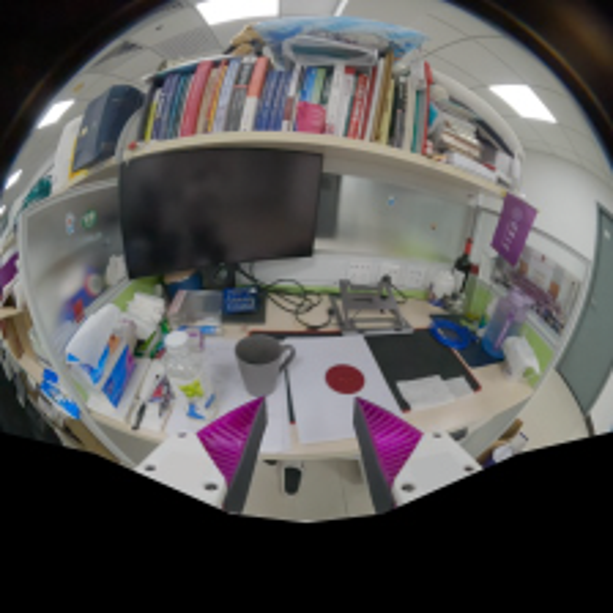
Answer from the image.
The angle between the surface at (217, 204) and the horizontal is 87 degrees.
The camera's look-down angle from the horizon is 30 degrees.
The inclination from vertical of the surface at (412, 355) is 90 degrees.
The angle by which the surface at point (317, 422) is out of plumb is 89 degrees.
